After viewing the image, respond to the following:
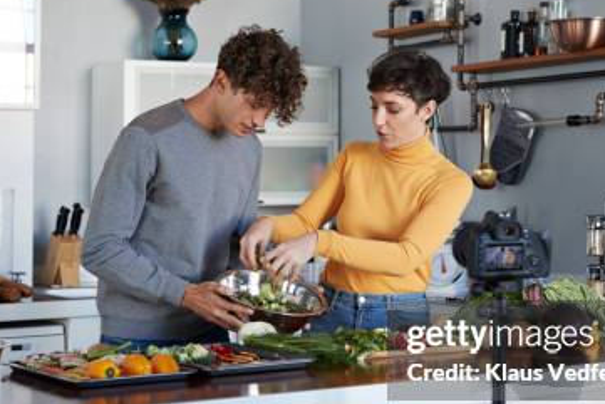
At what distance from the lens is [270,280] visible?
294 cm

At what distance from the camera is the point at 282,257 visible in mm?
2900

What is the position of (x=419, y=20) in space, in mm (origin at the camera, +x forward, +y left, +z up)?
(4971, -442, 681)

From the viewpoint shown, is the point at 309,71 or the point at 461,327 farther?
the point at 309,71

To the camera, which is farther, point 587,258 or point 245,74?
point 587,258

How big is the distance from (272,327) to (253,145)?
19.5 inches

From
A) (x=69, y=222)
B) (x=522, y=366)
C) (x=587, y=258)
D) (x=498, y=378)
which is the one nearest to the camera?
(x=498, y=378)

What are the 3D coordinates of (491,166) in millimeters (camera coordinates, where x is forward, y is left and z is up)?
(4634, -666, 124)

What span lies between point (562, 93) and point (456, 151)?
589 millimetres

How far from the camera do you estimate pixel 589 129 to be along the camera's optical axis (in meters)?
4.28

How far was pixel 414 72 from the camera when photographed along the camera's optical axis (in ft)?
9.81

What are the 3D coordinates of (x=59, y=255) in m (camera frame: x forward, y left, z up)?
(5.02, 0.93, -0.21)

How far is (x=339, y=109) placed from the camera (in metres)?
5.64

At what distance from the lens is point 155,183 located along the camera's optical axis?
2.95 meters

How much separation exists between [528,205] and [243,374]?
7.24 ft

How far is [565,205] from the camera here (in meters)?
4.37

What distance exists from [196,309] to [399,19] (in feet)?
8.52

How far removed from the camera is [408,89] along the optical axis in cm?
300

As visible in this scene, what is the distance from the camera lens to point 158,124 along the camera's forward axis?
294 centimetres

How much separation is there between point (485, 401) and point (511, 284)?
33 cm

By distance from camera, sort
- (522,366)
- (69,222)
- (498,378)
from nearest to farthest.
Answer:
(498,378) → (522,366) → (69,222)

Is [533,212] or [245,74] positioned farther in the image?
[533,212]

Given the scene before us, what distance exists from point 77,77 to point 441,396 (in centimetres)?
319
